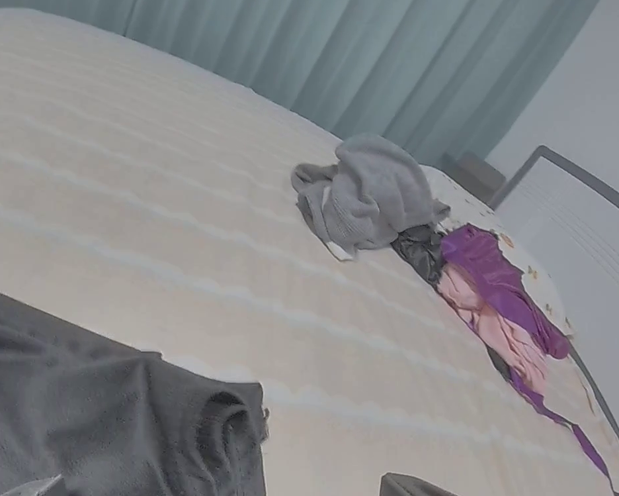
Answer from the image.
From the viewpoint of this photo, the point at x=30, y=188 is 20.9 centimeters away.
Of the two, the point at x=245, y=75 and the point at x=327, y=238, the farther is the point at x=245, y=75.
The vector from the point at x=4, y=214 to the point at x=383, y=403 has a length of 31.3 centimeters.
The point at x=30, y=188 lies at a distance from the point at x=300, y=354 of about 24.3 centimeters.
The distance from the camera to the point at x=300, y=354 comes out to 23.9 centimeters.
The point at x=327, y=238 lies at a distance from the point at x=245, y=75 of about 127.6 centimeters.
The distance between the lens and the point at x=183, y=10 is 124.8 centimeters.
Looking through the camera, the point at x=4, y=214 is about 17.6 centimeters away.
